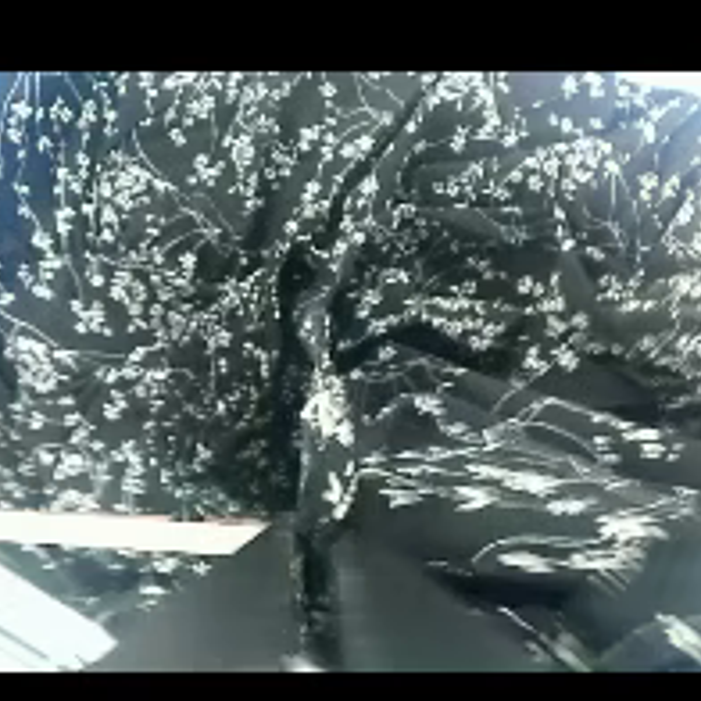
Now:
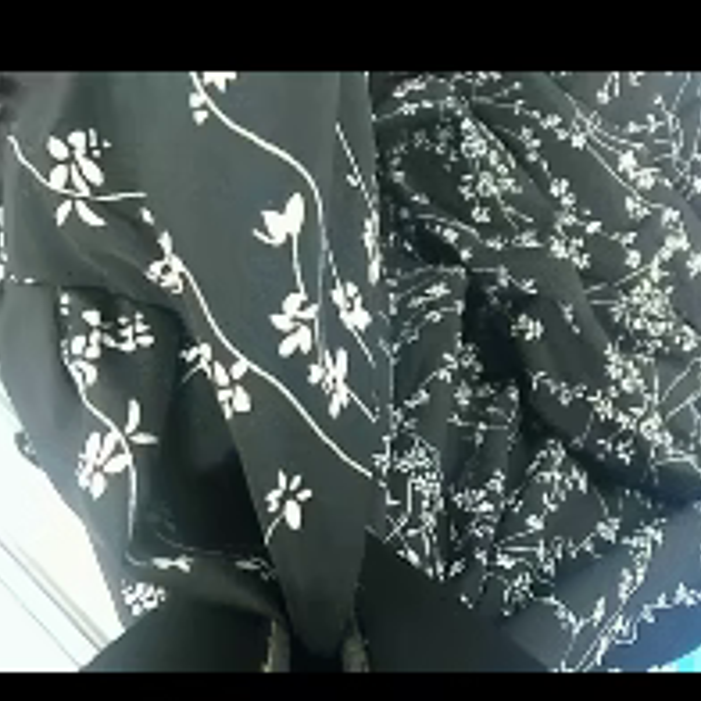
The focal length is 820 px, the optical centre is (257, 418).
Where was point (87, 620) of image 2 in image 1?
out of view
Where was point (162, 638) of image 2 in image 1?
on the gripper
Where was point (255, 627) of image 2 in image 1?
on the gripper
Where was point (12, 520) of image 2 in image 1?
out of view
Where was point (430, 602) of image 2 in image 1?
on the gripper
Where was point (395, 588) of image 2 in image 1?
on the gripper
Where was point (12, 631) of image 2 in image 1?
out of view
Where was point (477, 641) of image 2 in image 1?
on the gripper
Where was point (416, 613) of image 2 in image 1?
on the gripper
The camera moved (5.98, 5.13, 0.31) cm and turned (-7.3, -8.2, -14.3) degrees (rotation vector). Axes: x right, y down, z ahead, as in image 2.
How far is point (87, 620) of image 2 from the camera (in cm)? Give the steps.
Same point in image 1: out of view, so can't triangulate
Estimated depth ≈ 46.6 cm
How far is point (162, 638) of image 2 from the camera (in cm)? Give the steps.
Same point in image 1: it moves with the camera, so can't triangulate
Estimated depth ≈ 11.1 cm
